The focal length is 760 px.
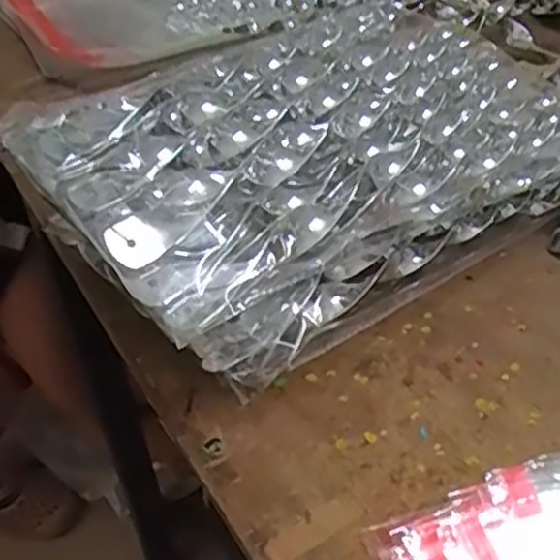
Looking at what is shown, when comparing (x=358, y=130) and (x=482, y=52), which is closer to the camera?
(x=358, y=130)

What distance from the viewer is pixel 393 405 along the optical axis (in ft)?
1.284

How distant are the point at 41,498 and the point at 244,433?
2.712 ft

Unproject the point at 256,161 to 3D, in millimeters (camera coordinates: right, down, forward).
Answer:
(-12, -58, 373)

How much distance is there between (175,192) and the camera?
0.369 metres

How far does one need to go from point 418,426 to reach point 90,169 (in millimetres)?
207

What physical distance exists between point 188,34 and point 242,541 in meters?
0.514

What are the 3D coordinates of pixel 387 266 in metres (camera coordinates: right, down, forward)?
(0.063, -0.008, 0.442)

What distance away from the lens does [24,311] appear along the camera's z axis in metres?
0.862

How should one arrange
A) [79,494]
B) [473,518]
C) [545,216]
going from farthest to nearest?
1. [79,494]
2. [545,216]
3. [473,518]

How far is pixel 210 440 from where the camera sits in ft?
1.245

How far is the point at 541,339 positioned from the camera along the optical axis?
1.388ft

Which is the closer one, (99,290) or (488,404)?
(488,404)

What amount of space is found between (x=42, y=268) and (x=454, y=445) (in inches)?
21.45

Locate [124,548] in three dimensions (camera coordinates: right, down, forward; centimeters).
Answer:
(-22.4, 38.9, 111.0)

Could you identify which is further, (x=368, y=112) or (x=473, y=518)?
(x=368, y=112)

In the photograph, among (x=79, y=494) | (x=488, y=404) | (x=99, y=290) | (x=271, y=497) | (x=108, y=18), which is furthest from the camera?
(x=79, y=494)

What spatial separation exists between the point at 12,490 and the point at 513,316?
0.888 metres

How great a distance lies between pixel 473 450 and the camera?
371mm

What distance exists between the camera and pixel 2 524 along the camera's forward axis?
1110 mm

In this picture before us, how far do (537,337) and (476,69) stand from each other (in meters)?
0.171

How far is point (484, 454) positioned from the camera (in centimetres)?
36.9

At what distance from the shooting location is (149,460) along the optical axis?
3.252ft
